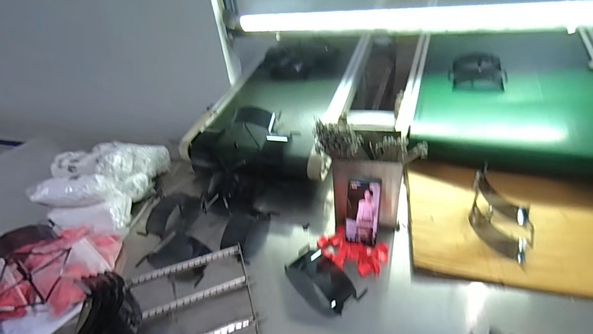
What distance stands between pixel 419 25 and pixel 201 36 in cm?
113.1

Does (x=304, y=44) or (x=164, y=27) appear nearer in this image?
(x=304, y=44)

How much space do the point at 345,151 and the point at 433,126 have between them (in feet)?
1.373

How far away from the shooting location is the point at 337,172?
0.662m

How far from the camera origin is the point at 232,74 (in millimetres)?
1180

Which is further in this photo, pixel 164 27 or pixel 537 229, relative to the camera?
pixel 164 27

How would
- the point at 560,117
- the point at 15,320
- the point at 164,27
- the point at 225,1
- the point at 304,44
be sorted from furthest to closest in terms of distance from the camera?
1. the point at 164,27
2. the point at 304,44
3. the point at 225,1
4. the point at 560,117
5. the point at 15,320

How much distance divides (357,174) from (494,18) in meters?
0.665

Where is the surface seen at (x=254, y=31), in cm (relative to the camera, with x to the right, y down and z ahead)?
(-15.3, -49.6, 107.0)

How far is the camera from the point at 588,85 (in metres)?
0.838

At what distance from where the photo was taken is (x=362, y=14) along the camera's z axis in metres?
1.030

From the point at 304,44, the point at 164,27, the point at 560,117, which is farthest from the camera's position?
the point at 164,27

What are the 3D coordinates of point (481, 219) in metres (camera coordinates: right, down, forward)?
(0.424, 0.119, 0.664)

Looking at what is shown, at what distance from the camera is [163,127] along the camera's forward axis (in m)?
1.597

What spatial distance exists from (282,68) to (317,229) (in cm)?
68.4

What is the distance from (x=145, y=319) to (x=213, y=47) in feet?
4.605

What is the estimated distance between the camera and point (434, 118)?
34.72 inches

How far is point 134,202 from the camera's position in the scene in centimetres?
87.3

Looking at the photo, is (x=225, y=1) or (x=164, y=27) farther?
(x=164, y=27)

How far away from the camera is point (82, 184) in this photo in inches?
31.09

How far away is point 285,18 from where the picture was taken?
1.086m

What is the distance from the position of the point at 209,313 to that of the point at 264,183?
40.4cm

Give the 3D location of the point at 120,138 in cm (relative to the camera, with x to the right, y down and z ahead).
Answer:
(-96.3, -15.5, 161.9)
